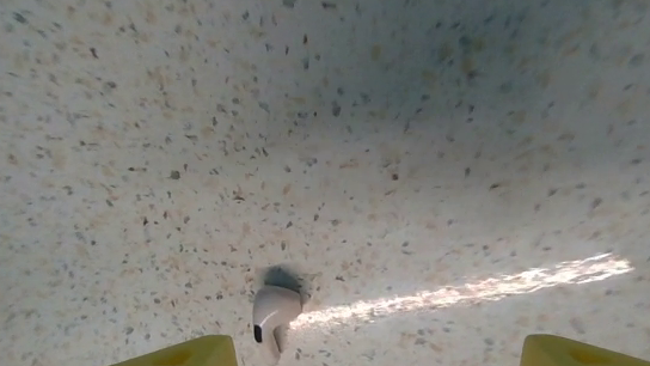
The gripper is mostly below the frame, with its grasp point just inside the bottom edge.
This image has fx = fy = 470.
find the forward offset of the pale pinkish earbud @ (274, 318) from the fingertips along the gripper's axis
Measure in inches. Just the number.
2.0
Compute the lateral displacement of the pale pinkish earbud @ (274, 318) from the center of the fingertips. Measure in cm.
3.4 left
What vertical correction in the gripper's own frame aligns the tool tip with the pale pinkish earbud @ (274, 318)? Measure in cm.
3.5 down
